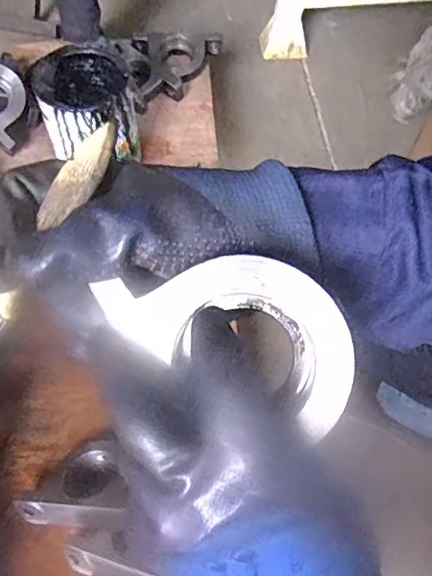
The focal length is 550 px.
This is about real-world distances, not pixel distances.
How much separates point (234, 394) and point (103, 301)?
0.070m

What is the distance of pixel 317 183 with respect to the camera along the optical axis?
0.876ft

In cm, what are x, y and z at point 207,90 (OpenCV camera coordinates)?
(-1.5, -32.9, 94.5)

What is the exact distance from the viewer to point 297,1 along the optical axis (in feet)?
3.540

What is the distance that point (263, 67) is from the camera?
1.123m

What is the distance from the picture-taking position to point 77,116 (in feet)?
2.350

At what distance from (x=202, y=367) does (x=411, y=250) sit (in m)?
0.124

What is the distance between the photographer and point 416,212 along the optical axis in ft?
0.888

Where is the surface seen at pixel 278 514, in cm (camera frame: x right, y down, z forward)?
(2.4, 8.6, 20.4)

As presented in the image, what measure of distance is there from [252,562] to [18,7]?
1.323 meters

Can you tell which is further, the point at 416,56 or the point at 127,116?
the point at 416,56

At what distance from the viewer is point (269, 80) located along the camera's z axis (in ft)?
3.700

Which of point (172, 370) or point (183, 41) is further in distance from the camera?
point (183, 41)

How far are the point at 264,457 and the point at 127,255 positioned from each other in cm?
9.9

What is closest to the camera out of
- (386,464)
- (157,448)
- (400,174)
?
(157,448)

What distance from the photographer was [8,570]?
56.9 cm

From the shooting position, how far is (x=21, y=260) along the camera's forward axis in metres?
0.221

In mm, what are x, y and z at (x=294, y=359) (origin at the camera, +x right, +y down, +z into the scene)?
(34, 31, 237)

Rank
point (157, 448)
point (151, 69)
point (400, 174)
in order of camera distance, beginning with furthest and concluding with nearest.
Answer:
1. point (151, 69)
2. point (400, 174)
3. point (157, 448)

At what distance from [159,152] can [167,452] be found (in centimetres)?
73.2

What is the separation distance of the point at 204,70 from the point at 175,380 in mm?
836

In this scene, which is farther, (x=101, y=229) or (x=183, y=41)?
(x=183, y=41)

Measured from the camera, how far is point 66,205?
9.48 inches
